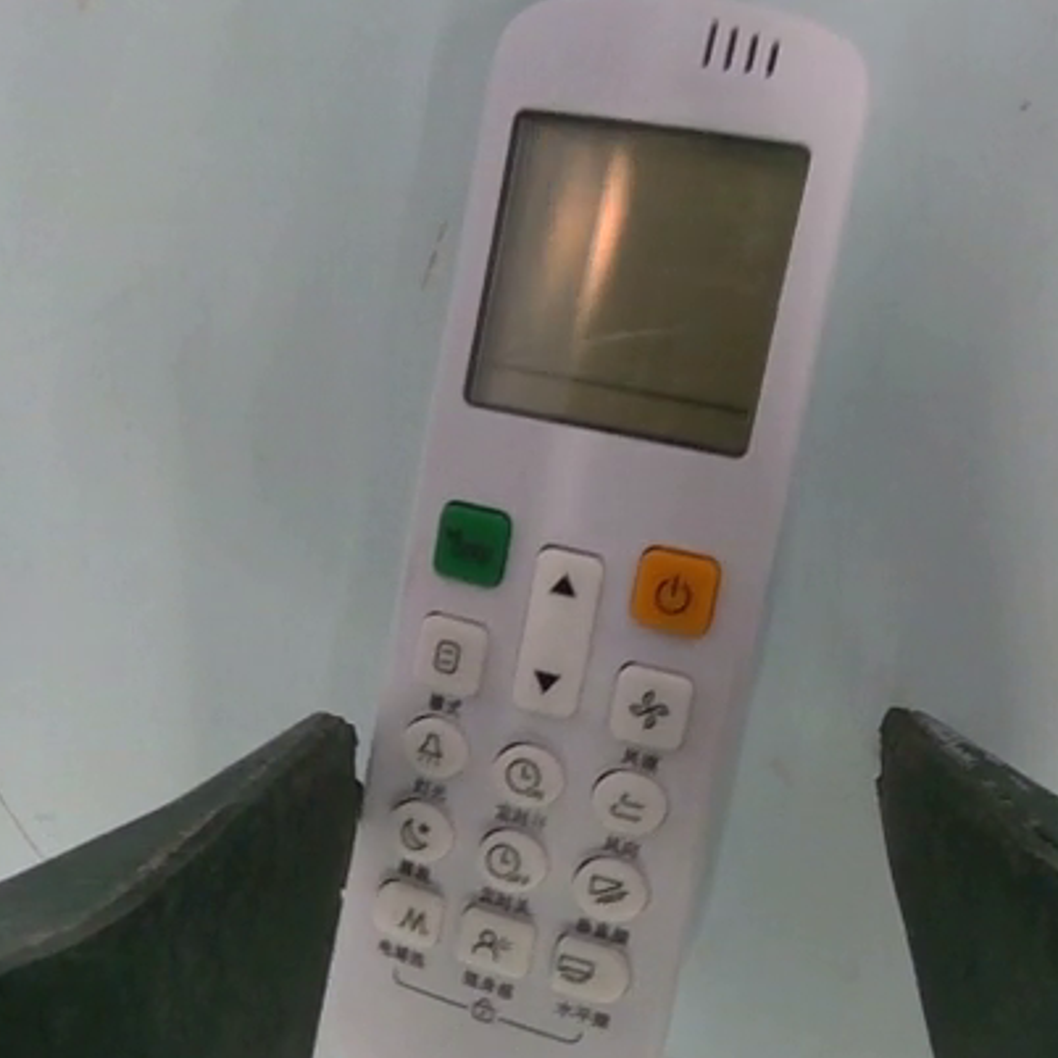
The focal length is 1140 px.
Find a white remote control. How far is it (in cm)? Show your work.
Pixel: (627, 446)
Opposite edges: (412, 528), (766, 608)
Size in the image = sqrt((766 - 412)^2 + (608 - 528)^2) = 363 px
True size: about 4.4 cm
Distance from the camera = focal length * true size / size in the image = 1140 * 4.4 / 363 = 13.8 cm
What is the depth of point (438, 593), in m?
0.139
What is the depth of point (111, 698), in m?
0.178
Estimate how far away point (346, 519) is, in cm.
16.6
